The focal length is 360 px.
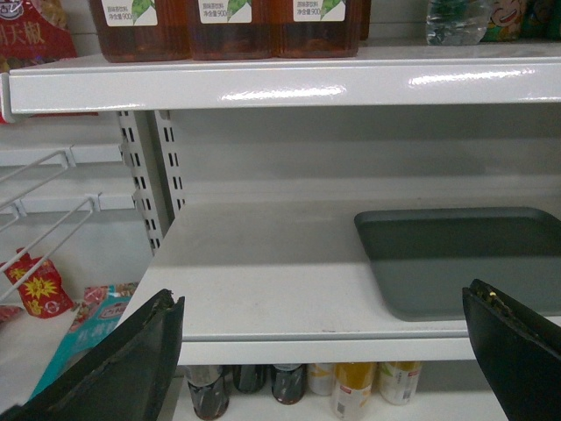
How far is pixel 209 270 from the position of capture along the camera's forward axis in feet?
1.72

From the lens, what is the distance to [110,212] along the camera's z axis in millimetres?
701

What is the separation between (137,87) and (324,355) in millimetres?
335

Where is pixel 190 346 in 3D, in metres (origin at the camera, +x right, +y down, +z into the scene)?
(-0.115, 0.149, 0.409)

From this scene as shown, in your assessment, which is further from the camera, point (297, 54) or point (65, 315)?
point (65, 315)

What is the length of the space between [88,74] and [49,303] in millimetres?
675

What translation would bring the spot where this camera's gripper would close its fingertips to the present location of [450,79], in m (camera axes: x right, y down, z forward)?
(0.110, -0.125, 0.163)

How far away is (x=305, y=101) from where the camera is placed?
0.886 feet

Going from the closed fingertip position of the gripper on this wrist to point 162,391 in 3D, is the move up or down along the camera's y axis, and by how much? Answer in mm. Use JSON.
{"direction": "down", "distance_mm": 23}

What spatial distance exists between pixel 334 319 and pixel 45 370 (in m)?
0.55

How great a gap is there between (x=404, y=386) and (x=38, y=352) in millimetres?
686

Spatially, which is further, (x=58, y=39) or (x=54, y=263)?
(x=54, y=263)

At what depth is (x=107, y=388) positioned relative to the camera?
69 millimetres

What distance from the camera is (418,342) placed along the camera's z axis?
0.41 m

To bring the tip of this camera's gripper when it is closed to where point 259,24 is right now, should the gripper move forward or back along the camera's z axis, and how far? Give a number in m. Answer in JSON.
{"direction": "forward", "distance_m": 0.174}

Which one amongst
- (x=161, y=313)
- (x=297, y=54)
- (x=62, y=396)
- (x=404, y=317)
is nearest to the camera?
(x=62, y=396)

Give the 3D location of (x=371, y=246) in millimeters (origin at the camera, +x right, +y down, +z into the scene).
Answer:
(127, 45, 558)

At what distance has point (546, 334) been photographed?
2.97 inches

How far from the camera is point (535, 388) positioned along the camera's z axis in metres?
0.08

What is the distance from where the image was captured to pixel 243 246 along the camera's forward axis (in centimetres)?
57.4

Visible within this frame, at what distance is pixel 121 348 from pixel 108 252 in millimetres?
755

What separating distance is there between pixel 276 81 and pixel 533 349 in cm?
23.7

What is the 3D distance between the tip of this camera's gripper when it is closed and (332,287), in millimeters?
391

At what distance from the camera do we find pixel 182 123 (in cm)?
62.4

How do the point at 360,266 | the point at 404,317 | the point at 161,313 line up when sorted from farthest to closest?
the point at 360,266, the point at 404,317, the point at 161,313

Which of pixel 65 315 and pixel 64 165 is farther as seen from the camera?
pixel 65 315

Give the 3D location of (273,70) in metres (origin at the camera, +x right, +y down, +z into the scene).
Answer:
(-0.013, -0.108, 0.262)
